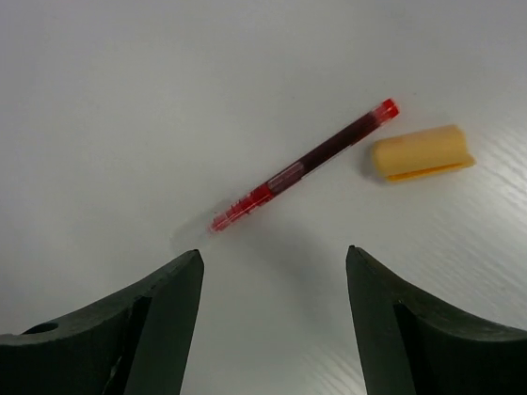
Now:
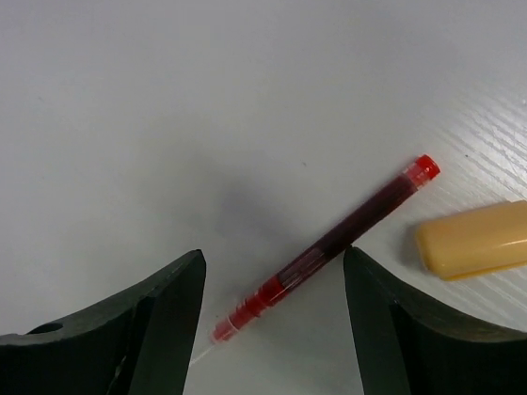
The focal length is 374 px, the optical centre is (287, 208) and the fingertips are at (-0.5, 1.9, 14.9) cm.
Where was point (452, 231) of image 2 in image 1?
[397, 147]
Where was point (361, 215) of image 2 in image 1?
[337, 140]
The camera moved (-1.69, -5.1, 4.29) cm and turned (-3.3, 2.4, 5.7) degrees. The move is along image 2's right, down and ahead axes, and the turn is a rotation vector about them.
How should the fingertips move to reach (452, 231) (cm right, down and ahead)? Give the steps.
Same point in image 1: (397, 147)
Lens distortion: small
Corrected for the turn = (397, 147) rotated by (3.3, -2.4, -5.7) degrees = (374, 116)
Shift in y = 116 - 231 = -115 px
Pixels from centre = 116 - 208 = -92 px
Depth = (focal length * move down - pixels from centre * move ahead) / shift = (374 * (-5.1) - (-92) * 4.29) / (-115) = (-1907.4 - (-394.68)) / (-115) = -1512.72 / (-115) = 13.2 cm
Right of the camera = (x - centre x) * depth / focal length = (452 - 287) * 13.2 / 374 = 5.8 cm
Down from the camera = (y - centre y) * depth / focal length = (231 - 208) * 13.2 / 374 = 0.8 cm
From the fingertips = (right, down, depth) - fingertips = (5.8, 0.8, 13.2) - (-0.5, 1.9, 14.9) = (6.3, -1.1, -1.7) cm
If I closed now, would that point be between the fingertips? no
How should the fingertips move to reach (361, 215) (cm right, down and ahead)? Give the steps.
Same point in image 1: (337, 140)
Lens distortion: small
Corrected for the turn = (337, 140) rotated by (3.3, -2.4, -5.7) degrees = (314, 114)
Shift in y = 114 - 215 = -101 px
Pixels from centre = 114 - 208 = -94 px
Depth = (focal length * move down - pixels from centre * move ahead) / shift = (374 * (-5.1) - (-94) * 4.29) / (-101) = (-1907.4 - (-403.26)) / (-101) = -1504.14 / (-101) = 14.9 cm
Right of the camera = (x - centre x) * depth / focal length = (361 - 287) * 14.9 / 374 = 2.9 cm
Down from the camera = (y - centre y) * depth / focal length = (215 - 208) * 14.9 / 374 = 0.3 cm
From the fingertips = (right, down, depth) - fingertips = (2.9, 0.3, 14.9) - (-0.5, 1.9, 14.9) = (3.4, -1.6, 0.0) cm
If I closed now, would that point be between the fingertips? maybe
